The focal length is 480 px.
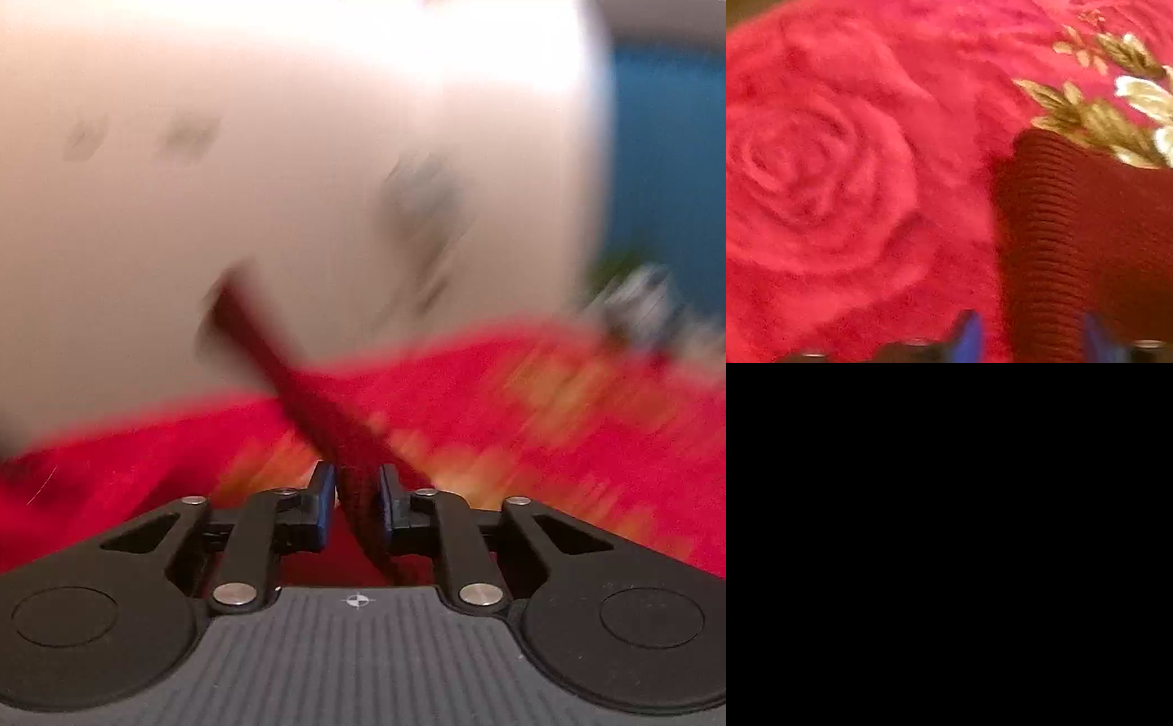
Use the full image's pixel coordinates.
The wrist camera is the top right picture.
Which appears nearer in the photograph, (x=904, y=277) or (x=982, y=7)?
(x=904, y=277)

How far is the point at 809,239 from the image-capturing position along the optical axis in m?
0.233

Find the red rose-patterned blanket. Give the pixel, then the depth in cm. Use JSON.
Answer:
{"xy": [751, 187], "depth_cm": 24.3}

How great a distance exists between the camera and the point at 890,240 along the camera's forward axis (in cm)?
24.5

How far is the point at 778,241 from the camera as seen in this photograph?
22.8 cm

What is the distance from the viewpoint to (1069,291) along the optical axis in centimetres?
22.1

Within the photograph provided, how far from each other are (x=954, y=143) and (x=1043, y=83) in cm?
10.9

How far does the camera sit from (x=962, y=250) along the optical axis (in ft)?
0.827

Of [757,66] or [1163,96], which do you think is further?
[1163,96]

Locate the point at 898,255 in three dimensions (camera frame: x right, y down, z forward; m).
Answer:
(-0.026, 0.037, 0.241)

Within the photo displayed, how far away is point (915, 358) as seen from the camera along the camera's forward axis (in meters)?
0.099

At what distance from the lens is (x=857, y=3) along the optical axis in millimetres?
380

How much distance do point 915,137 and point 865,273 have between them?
0.096 m

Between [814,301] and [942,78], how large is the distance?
0.183 meters

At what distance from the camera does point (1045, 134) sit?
0.264m

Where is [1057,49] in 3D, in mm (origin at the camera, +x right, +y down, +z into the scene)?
(91, -115, 400)

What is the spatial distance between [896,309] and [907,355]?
127 millimetres

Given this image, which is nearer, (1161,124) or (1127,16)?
(1161,124)
